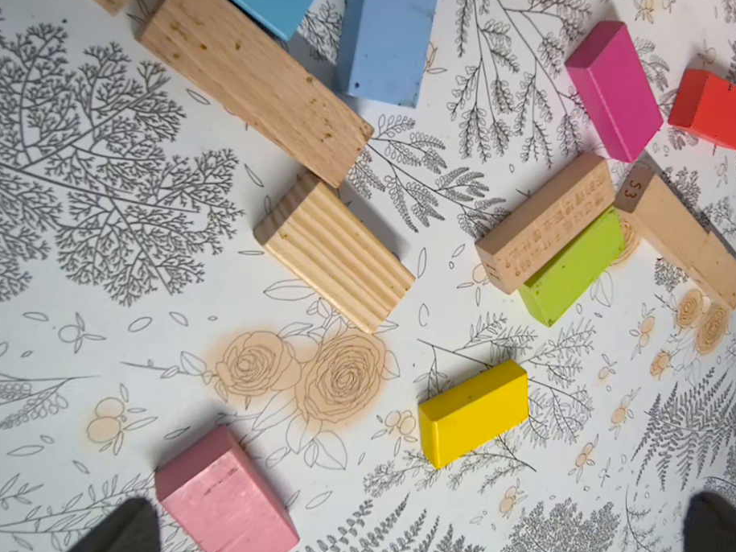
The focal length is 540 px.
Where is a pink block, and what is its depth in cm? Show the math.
Pixel: (607, 72)
Endpoints: (590, 31), (640, 155)
Size in pixels = sqrt((640 - 590)**2 + (155 - 31)**2) = 134 px
Real size ~ 6.3 cm
Depth = focal length * real size / size in pixels = 540 * 6.3 / 134 = 25.4 cm
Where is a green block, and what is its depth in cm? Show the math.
Pixel: (591, 253)
Endpoints: (530, 312), (620, 222)
Size in pixels = sqrt((620 - 530)**2 + (312 - 222)**2) = 127 px
Real size ~ 6.5 cm
Depth = focal length * real size / size in pixels = 540 * 6.5 / 127 = 27.6 cm
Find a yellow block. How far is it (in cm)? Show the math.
Pixel: (483, 407)
Endpoints: (422, 440), (528, 385)
Size in pixels = sqrt((528 - 422)**2 + (440 - 385)**2) = 119 px
Real size ~ 6.0 cm
Depth = focal length * real size / size in pixels = 540 * 6.0 / 119 = 27.2 cm
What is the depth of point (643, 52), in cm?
27.4
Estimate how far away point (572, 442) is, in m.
0.337
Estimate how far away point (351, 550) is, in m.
0.264
